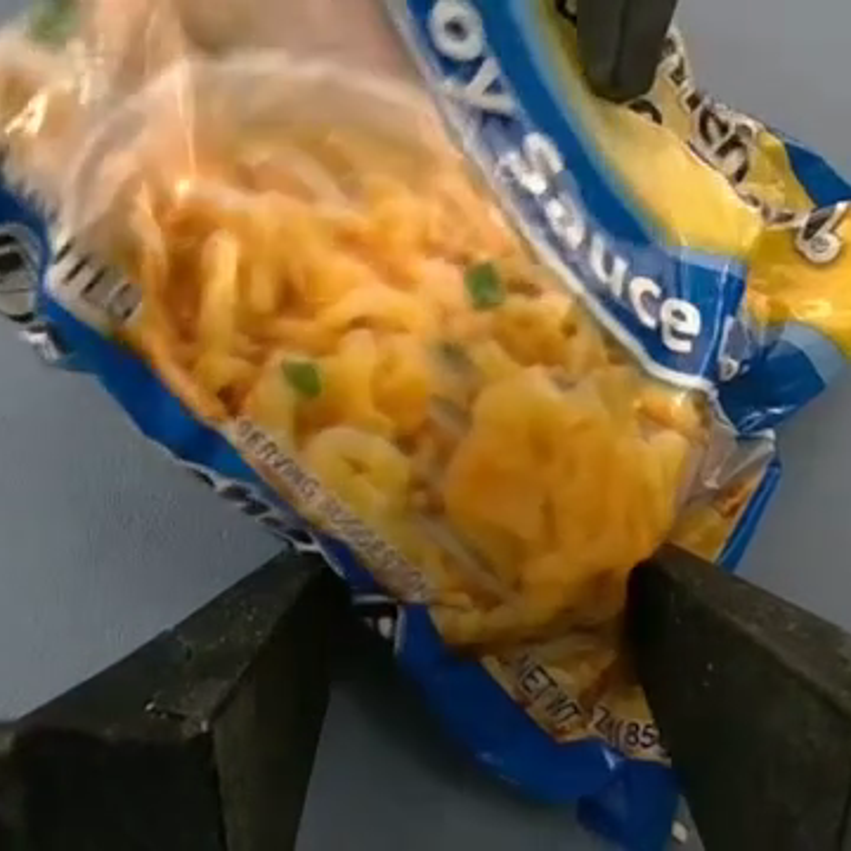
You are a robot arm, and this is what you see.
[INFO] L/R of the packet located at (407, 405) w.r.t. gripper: left
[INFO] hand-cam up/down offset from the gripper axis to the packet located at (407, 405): 1.2 in up
